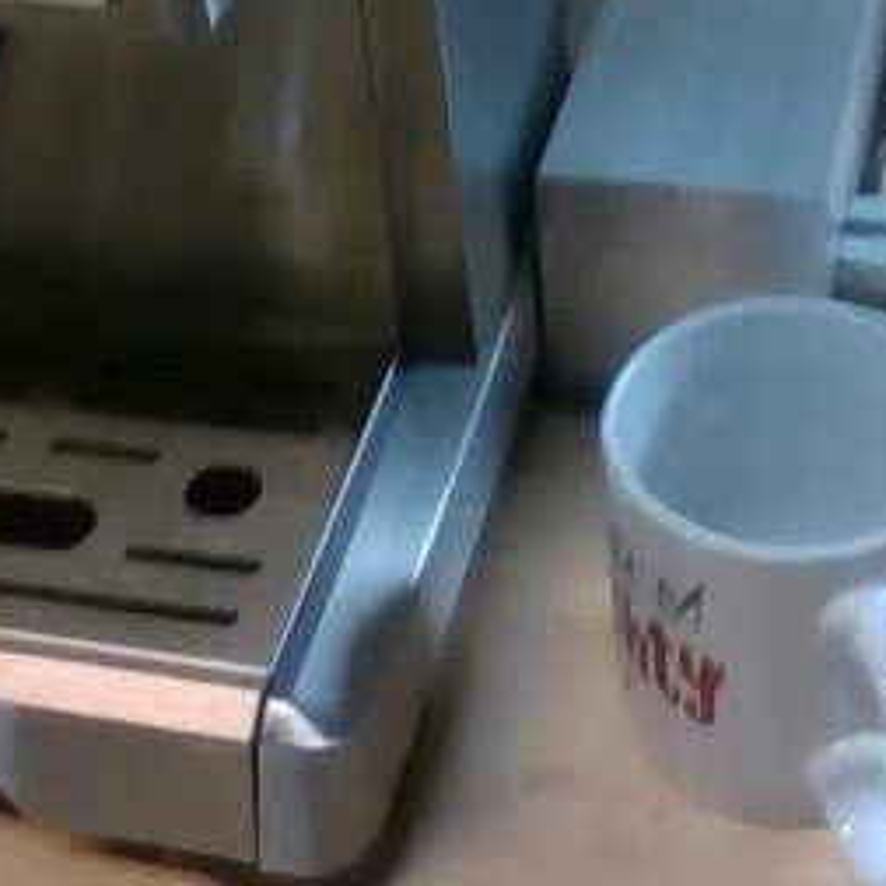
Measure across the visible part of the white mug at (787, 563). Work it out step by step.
Real size ≈ 12.0 cm
Endpoints: (780, 821), (795, 299)
Size in pixels = sqrt((795 - 780)^2 + (821 - 299)^2) = 522 px
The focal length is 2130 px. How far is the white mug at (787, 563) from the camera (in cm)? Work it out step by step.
Depth = focal length * real size / size in pixels = 2130 * 12.0 / 522 = 49.0 cm
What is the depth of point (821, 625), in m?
0.45
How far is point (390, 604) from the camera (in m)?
0.49
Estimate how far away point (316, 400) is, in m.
0.54
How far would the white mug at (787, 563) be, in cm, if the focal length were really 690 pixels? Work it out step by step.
Depth = focal length * real size / size in pixels = 690 * 12.0 / 522 = 15.9 cm
